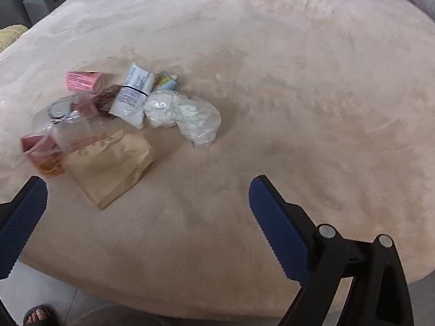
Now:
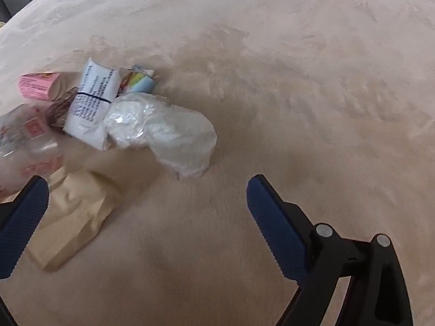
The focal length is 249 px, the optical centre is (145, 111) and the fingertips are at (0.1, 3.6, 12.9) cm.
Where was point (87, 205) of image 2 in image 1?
[135, 157]
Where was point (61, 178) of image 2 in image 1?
[120, 137]
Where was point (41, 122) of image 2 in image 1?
[92, 106]
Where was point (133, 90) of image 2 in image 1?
[163, 88]
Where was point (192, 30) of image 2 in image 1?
[204, 48]
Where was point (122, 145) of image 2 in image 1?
[155, 124]
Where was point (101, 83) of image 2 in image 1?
[141, 80]
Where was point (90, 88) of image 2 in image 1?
[134, 83]
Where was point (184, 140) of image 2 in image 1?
[202, 116]
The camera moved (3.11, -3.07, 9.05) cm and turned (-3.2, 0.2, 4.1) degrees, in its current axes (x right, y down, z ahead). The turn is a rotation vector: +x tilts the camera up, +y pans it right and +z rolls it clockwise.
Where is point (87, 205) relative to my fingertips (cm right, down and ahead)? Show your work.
Match in image 1: (135, 157)
Lens distortion: too large to triangulate
Depth by eye ~ 15.4 cm
Right of the camera ~ -3.9 cm
Down from the camera ~ 6.3 cm
From the fingertips = (right, down, depth) - fingertips = (-3.9, 6.3, 15.4) - (0.1, 3.6, 12.9) = (-4.0, 2.7, 2.5) cm
Would closing now pinch that exact spot? no
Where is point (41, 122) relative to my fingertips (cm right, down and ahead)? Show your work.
Match in image 1: (92, 106)
Lens distortion: too large to triangulate
Depth by eye ~ 23.1 cm
Right of the camera ~ -10.3 cm
Down from the camera ~ 1.1 cm
From the fingertips = (right, down, depth) - fingertips = (-10.3, 1.1, 23.1) - (0.1, 3.6, 12.9) = (-10.4, -2.5, 10.2) cm
Would closing now pinch that exact spot? no
